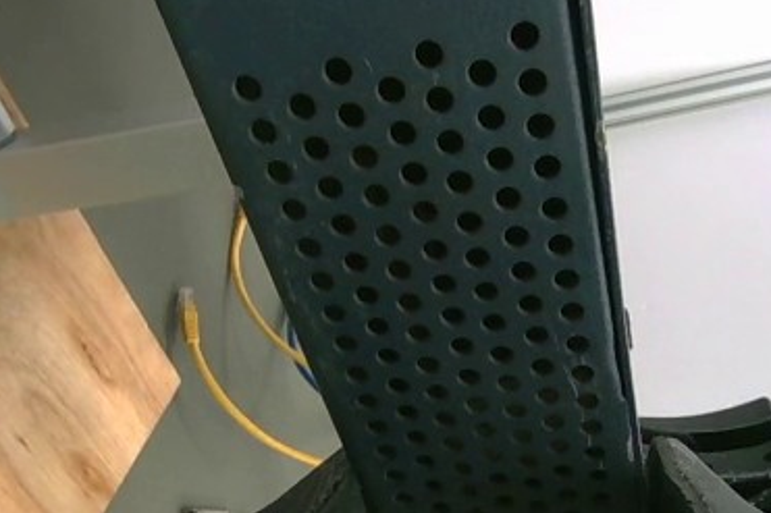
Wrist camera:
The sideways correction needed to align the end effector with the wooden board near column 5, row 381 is 9.8 in left.
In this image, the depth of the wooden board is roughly 15.5 in.
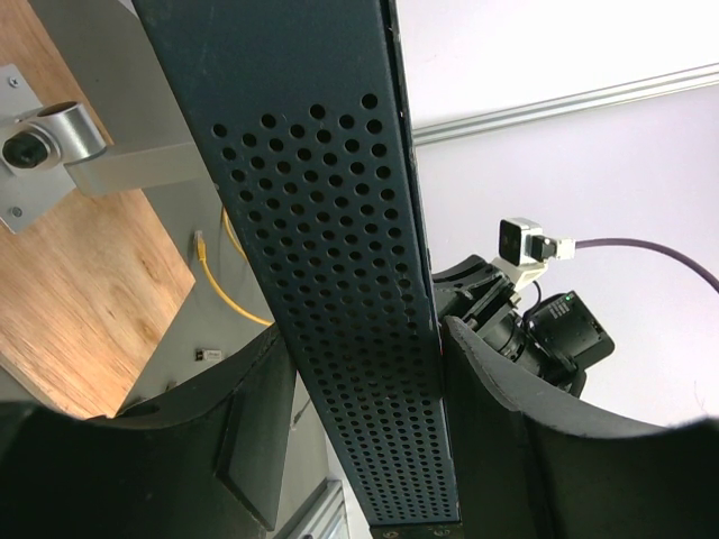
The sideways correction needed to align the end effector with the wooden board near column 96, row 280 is 9.6 in left.
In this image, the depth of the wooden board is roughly 15.4 in.
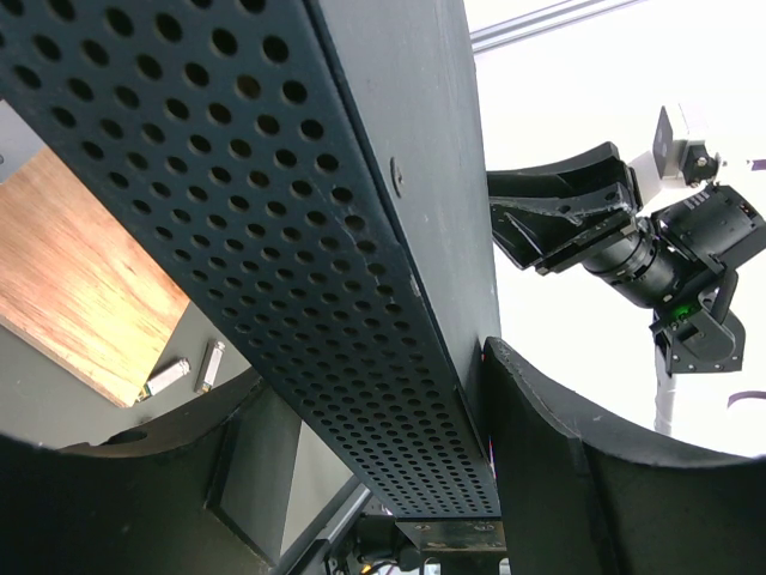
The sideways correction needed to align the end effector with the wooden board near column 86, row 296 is 9.0 in left.
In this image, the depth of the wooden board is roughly 13.7 in.
